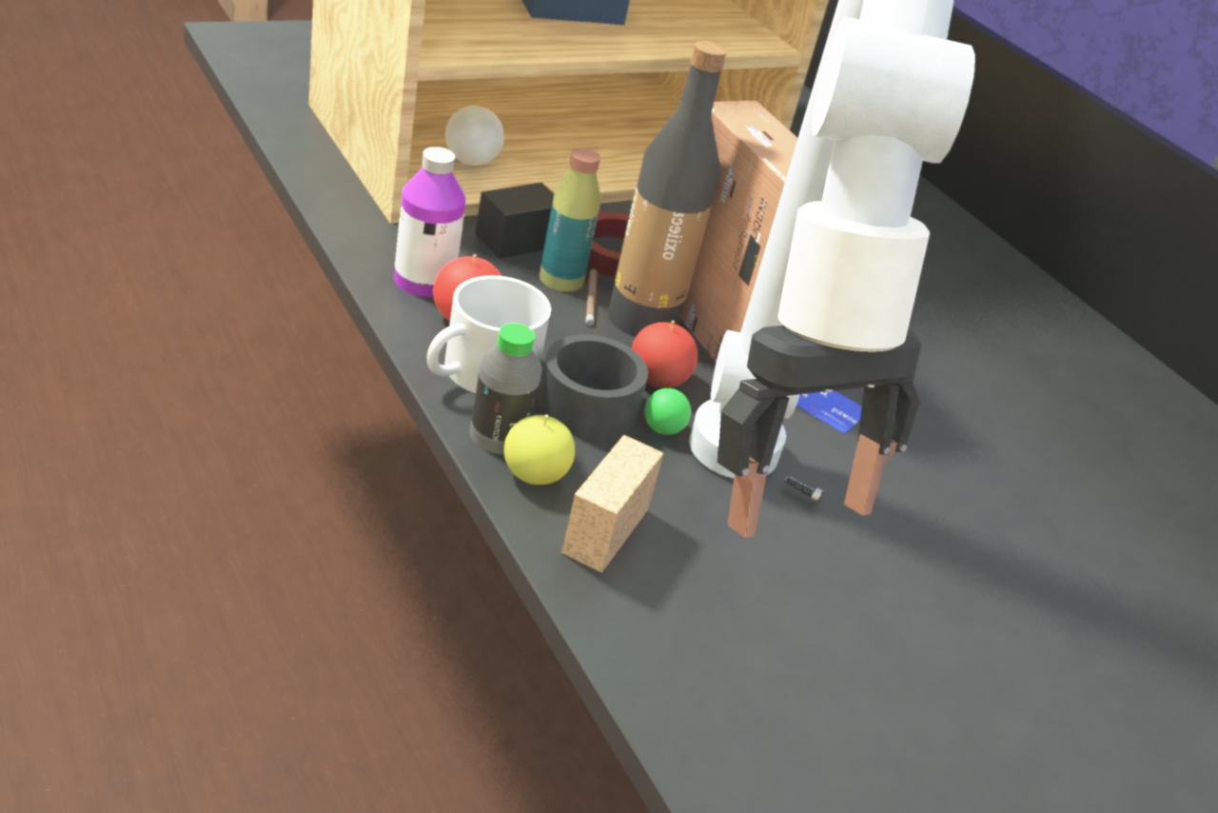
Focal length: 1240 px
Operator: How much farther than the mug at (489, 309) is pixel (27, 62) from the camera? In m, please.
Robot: My estimate is 1.85m.
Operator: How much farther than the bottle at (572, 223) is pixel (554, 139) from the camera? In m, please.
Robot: My estimate is 0.30m.
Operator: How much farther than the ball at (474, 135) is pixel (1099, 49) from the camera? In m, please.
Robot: My estimate is 2.01m.
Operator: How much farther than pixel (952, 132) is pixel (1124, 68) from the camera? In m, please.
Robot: My estimate is 2.75m.
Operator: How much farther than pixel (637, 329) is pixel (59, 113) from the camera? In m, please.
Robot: My estimate is 1.61m.
